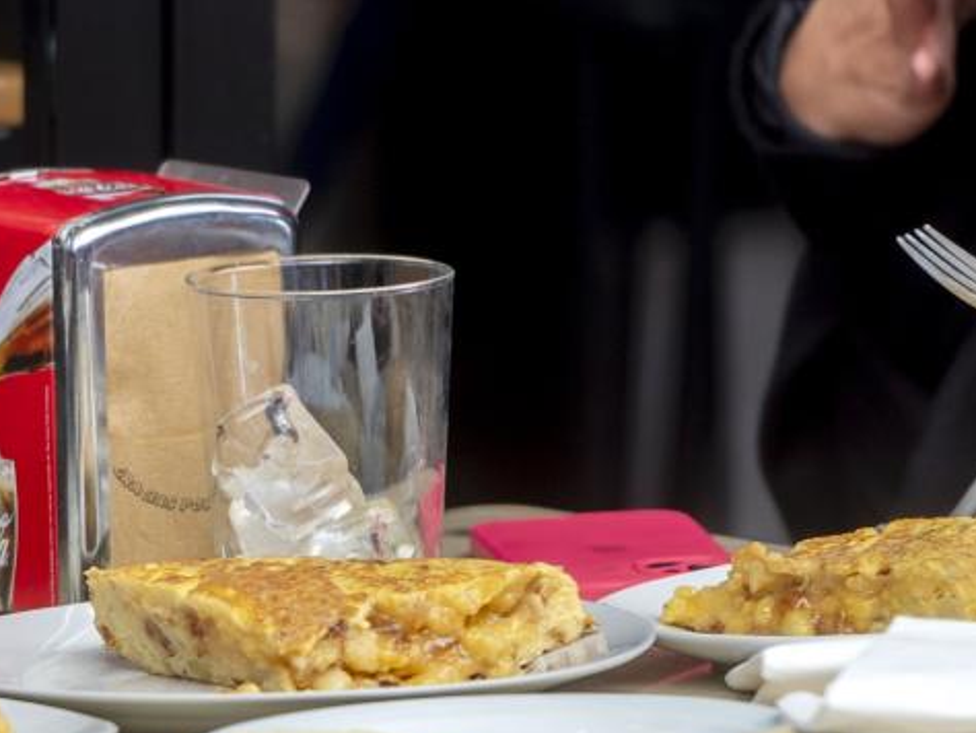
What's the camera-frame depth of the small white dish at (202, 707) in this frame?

The depth is 105.9 cm.

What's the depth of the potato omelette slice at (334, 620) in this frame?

The depth is 108.5 cm.

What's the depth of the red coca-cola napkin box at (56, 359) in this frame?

The depth is 123.7 cm.

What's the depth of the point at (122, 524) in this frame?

The depth is 125.8 cm.

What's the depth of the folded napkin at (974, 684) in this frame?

The depth is 100.1 cm.

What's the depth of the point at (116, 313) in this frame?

The depth is 124.9 cm.

